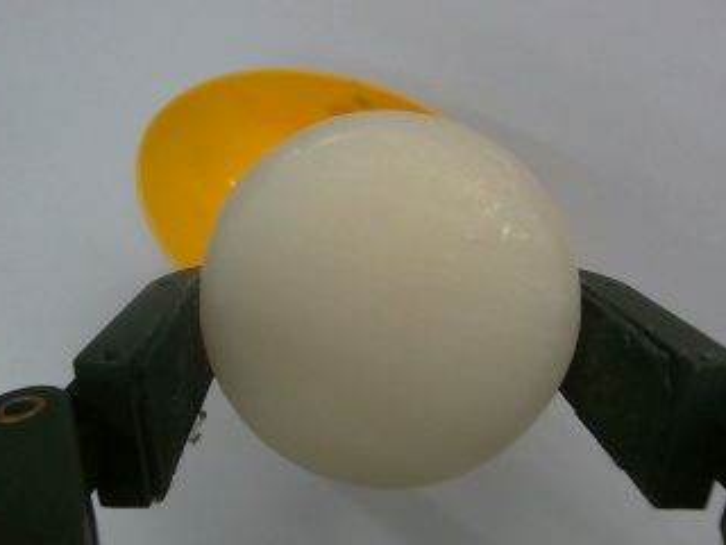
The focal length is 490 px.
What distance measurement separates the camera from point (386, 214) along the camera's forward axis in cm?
7.8

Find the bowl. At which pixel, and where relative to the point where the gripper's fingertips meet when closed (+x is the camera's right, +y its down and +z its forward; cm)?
(203, 160), offset (-5.6, -4.3, 4.4)

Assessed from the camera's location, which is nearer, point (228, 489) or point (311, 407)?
point (311, 407)

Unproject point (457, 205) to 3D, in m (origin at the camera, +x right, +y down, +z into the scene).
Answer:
(0.015, -0.011, 0.078)

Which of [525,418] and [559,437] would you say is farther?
[559,437]

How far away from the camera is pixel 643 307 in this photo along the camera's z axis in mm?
83

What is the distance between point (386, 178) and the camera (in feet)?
0.26

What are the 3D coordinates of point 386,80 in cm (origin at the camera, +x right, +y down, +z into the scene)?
(1.0, -7.8, 20.1)

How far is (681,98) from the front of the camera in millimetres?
181

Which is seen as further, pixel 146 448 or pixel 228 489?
pixel 228 489

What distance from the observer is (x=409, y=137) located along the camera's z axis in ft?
0.27

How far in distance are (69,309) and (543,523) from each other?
0.20 metres

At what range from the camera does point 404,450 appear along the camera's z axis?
0.08 metres

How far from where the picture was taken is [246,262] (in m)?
0.08

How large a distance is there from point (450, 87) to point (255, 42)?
0.293ft

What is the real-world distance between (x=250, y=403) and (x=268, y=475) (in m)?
0.10

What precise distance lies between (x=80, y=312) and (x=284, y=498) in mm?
114

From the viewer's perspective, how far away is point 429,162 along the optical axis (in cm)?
8.0

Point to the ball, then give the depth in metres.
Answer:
[389,296], 0.079 metres
